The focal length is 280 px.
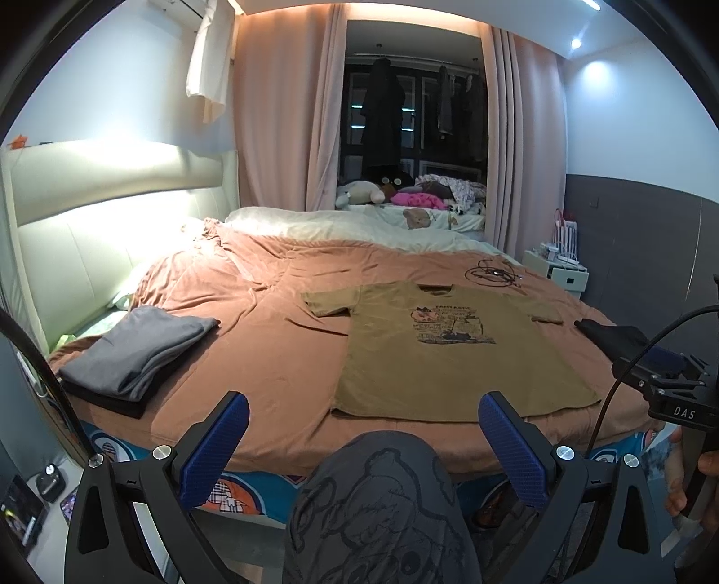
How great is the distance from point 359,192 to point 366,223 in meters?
0.511

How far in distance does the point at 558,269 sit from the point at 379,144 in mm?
1587

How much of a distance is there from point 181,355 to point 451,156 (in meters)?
2.706

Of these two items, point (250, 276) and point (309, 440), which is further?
point (250, 276)

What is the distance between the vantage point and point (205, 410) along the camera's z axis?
0.363 meters

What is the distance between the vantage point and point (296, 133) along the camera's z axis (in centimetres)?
151.1

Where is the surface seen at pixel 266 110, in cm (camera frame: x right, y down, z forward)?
(-64.1, -134.3, 143.2)

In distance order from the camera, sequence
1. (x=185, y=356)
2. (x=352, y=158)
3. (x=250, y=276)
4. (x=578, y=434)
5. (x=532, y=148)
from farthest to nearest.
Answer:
(x=352, y=158)
(x=532, y=148)
(x=250, y=276)
(x=185, y=356)
(x=578, y=434)

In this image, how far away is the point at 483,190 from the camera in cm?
191.9

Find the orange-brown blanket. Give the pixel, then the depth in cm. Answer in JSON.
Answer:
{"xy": [270, 323], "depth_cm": 65.9}

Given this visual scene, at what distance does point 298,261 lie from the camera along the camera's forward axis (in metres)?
1.143

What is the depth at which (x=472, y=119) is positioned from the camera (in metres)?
1.759

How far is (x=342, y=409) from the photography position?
0.387 meters

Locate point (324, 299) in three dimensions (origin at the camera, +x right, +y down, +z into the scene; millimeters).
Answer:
(-106, -27, 805)

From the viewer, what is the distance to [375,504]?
0.631 feet

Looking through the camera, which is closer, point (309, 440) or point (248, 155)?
point (309, 440)

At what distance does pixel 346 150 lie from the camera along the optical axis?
6.813 feet

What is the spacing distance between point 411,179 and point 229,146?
1.530 metres
